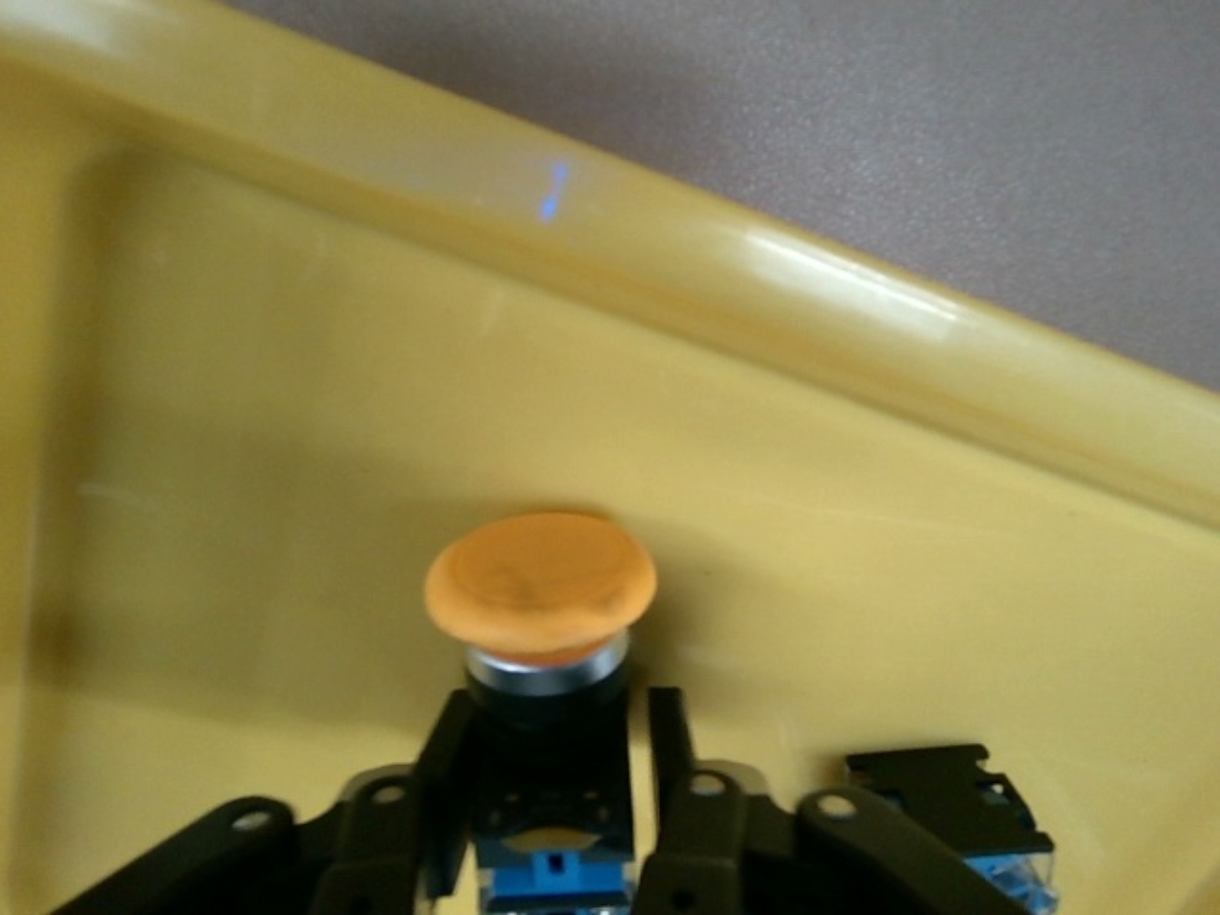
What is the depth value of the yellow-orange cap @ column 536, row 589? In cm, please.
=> 11.8 cm
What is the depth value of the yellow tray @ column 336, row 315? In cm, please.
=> 12.7 cm
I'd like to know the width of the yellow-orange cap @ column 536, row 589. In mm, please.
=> 37 mm
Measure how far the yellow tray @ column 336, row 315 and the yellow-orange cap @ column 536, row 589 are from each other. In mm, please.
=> 59 mm
